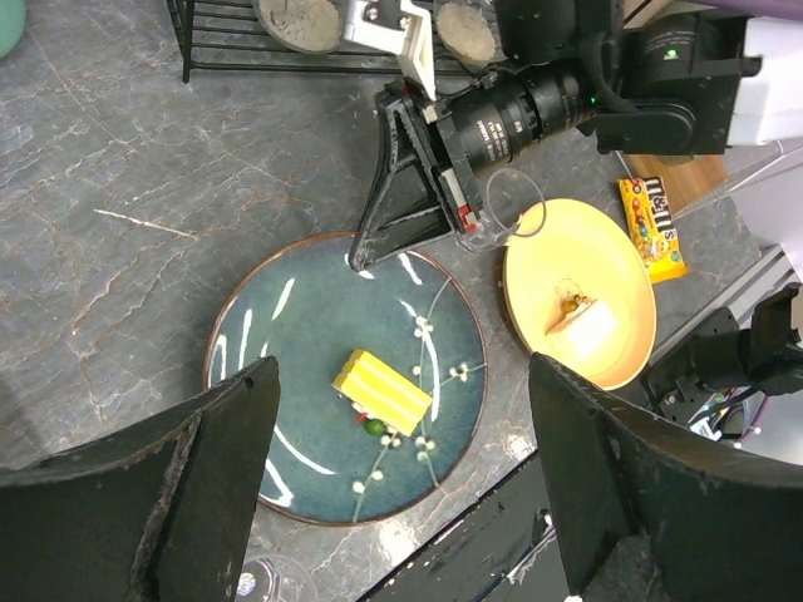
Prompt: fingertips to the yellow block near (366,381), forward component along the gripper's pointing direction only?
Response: 101mm

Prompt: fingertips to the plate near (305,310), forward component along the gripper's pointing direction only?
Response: 149mm

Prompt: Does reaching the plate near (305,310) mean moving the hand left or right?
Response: Left

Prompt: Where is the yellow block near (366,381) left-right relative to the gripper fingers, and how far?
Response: 27mm to the left

